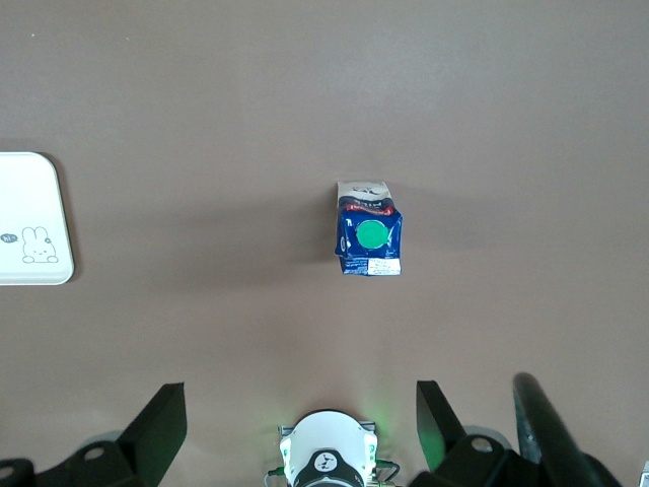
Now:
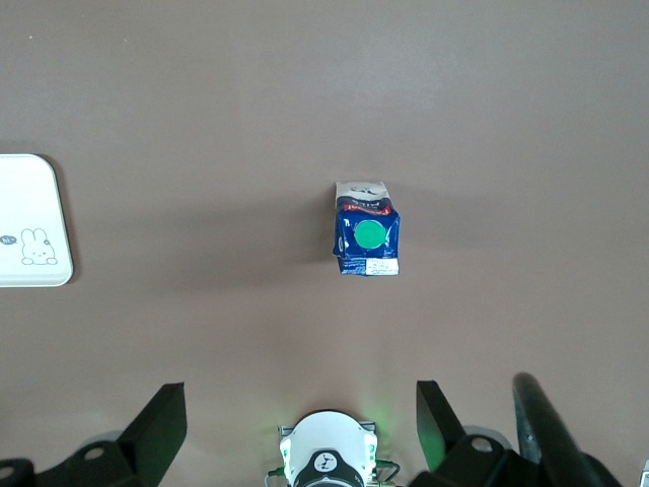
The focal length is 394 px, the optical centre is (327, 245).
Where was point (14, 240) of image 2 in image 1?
[15, 239]
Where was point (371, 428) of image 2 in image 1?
[371, 428]
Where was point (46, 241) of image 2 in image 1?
[47, 240]
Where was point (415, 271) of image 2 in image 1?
[416, 271]
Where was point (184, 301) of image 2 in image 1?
[184, 300]
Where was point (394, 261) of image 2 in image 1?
[396, 261]
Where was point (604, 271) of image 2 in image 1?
[605, 272]
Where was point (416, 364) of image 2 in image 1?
[416, 364]
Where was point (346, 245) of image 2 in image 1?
[348, 244]
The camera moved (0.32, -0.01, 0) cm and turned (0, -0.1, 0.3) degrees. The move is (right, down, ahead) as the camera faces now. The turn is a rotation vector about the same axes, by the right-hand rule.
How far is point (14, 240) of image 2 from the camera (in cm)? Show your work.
Match in image 1: (15, 239)
Lens distortion: small
Without the rotation = (15, 239) rotated by (0, 0.1, -0.3) degrees = (16, 241)
Shift in x = 16 - 14 = 2 px, too small to triangulate
Estimated depth ≈ 64.7 cm
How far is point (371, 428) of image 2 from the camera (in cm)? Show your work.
Match in image 1: (371, 428)
Lens distortion: small
Without the rotation = (371, 428) rotated by (0, 0.1, -0.3) degrees = (373, 428)
Shift in x = 373 - 371 = 2 px, too small to triangulate
Estimated depth ≈ 75.7 cm
